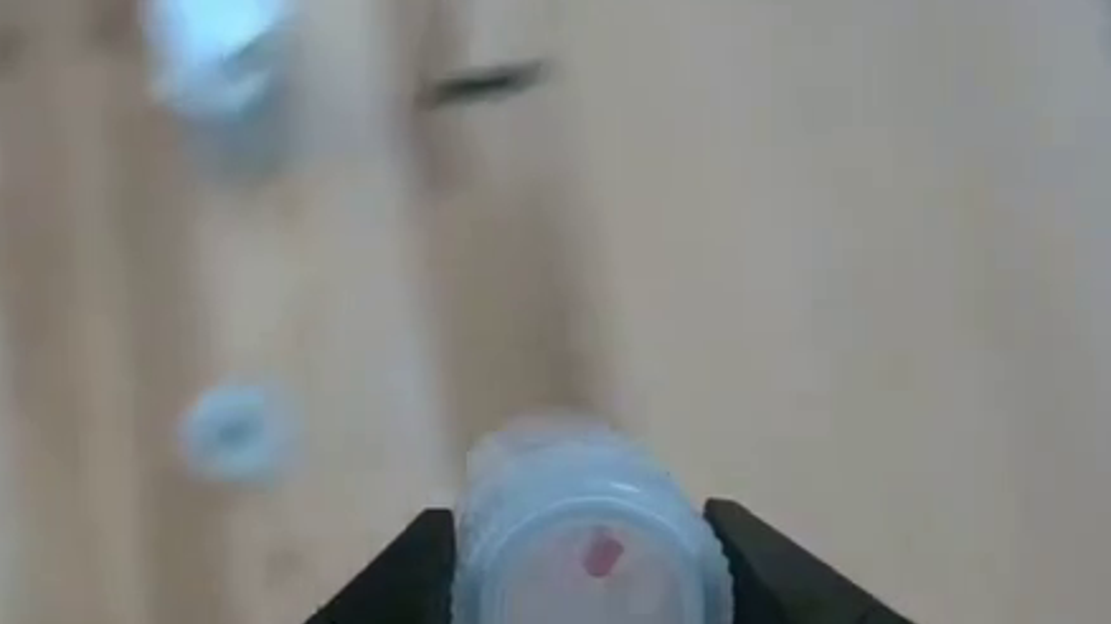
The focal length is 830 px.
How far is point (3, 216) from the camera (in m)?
0.342
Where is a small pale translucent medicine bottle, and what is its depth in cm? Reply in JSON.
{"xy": [582, 577], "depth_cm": 8.7}
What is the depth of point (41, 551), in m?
0.322
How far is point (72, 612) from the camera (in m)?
0.319
